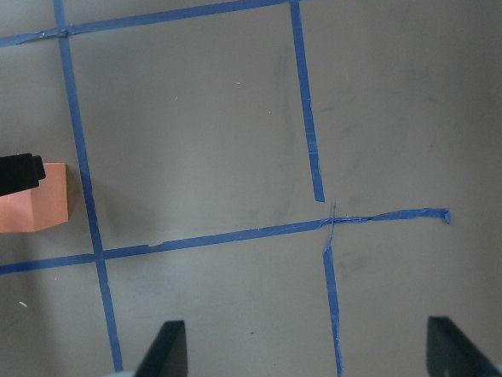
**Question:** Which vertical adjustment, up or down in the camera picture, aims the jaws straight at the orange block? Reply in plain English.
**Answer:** In the gripper's camera frame, the direction toward the orange block is up.

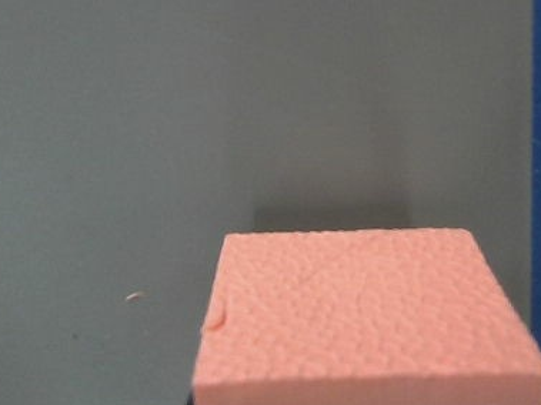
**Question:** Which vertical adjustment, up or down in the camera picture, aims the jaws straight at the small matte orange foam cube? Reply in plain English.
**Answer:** In the gripper's camera frame, the direction toward the small matte orange foam cube is up.

